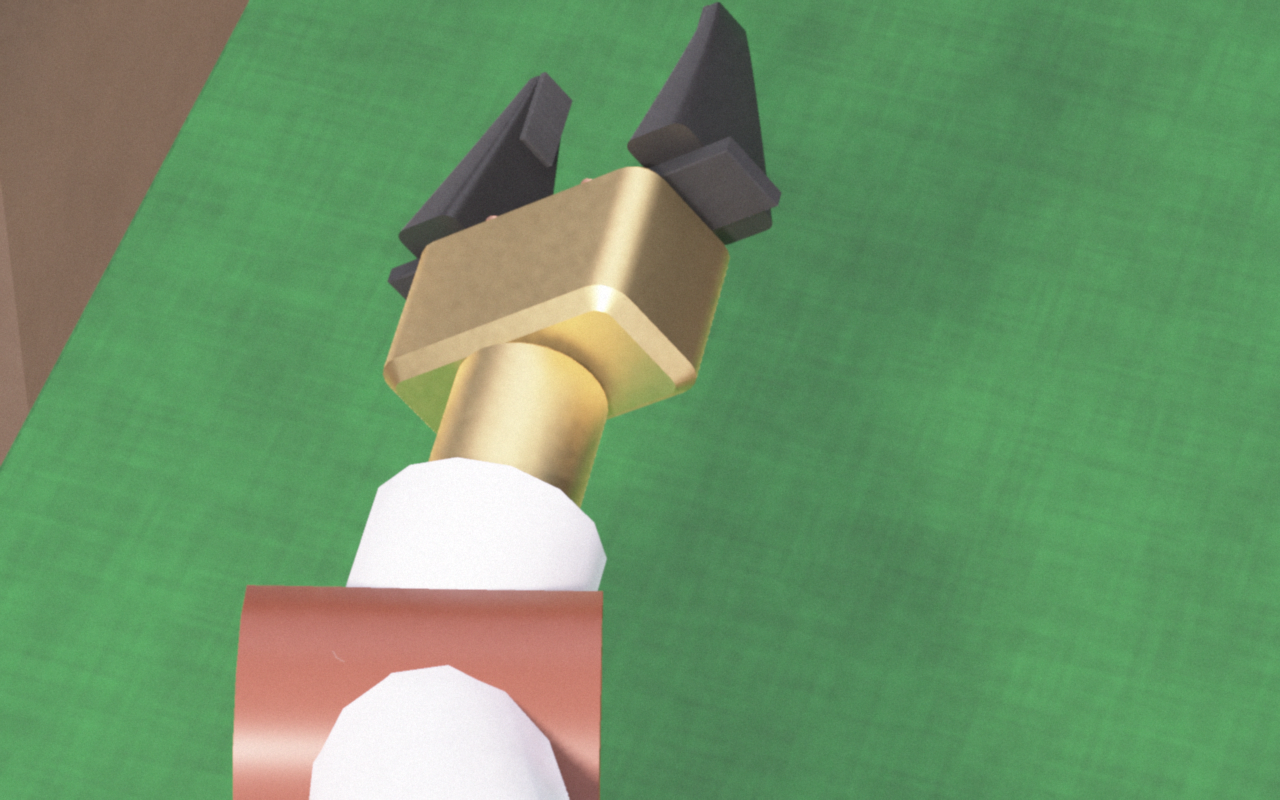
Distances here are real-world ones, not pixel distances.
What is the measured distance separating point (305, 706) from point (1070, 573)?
542 mm

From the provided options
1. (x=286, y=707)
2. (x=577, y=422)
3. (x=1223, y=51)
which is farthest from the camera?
(x=1223, y=51)

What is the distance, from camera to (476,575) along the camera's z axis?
1228 mm

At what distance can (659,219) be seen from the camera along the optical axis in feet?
4.279

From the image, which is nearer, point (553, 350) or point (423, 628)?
point (423, 628)

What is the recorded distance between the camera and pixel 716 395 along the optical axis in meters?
1.736

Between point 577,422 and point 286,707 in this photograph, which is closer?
point 286,707

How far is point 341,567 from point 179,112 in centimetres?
111.4

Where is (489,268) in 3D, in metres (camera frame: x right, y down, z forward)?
(-0.041, -0.036, 1.321)

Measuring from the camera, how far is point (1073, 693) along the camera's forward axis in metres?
1.648

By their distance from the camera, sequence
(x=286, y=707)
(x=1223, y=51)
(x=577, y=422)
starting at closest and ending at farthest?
(x=286, y=707)
(x=577, y=422)
(x=1223, y=51)

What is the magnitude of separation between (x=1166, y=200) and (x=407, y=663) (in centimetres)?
67.0

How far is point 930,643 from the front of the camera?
166.1 cm

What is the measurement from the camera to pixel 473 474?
4.102 ft

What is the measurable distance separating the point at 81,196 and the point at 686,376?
1.368 metres

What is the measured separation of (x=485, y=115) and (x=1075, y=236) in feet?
0.740

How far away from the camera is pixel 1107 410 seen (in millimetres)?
1733

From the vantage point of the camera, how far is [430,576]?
1.228 metres

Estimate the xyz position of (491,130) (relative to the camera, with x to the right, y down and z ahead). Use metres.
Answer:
(-0.042, -0.077, 1.394)

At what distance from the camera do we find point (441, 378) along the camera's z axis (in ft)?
4.319

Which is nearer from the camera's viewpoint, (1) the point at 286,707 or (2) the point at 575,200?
(1) the point at 286,707

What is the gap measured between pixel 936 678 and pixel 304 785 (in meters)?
0.495

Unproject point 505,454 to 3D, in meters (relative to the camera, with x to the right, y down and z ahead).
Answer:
(-0.035, 0.014, 1.268)
